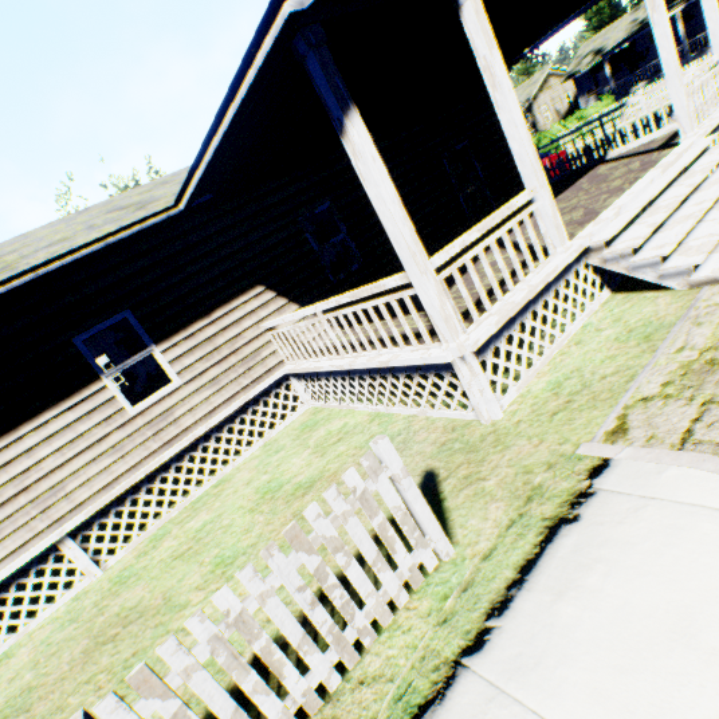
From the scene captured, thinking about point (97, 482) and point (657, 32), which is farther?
point (657, 32)

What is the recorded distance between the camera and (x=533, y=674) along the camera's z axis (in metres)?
2.45

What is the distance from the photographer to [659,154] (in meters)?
9.10

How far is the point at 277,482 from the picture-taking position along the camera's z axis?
6.83 meters

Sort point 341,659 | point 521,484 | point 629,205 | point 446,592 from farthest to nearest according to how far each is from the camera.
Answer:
point 629,205, point 521,484, point 446,592, point 341,659

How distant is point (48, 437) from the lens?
6791 mm

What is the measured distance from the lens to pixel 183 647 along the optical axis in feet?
8.11

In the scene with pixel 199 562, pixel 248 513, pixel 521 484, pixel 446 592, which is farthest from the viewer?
pixel 248 513

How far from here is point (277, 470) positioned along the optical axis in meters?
7.27

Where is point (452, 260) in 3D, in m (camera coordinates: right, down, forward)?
(2.20, -2.31, 10.45)

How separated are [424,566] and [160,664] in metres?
3.05

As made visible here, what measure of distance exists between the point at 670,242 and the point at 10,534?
10526 millimetres

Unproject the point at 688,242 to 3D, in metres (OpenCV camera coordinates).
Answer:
(4.51, -1.58, 6.14)

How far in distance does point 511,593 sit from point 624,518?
0.99 meters

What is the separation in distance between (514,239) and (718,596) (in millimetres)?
7720

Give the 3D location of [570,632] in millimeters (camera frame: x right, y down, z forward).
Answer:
(1291, 1677, 2566)

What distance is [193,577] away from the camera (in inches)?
216

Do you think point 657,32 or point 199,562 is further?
point 657,32

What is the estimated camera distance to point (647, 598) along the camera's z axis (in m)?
2.54

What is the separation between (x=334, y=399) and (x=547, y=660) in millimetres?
6862

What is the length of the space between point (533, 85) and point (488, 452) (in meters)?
52.9

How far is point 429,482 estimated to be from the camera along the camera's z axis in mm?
4810

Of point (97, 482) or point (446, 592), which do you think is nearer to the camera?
point (446, 592)
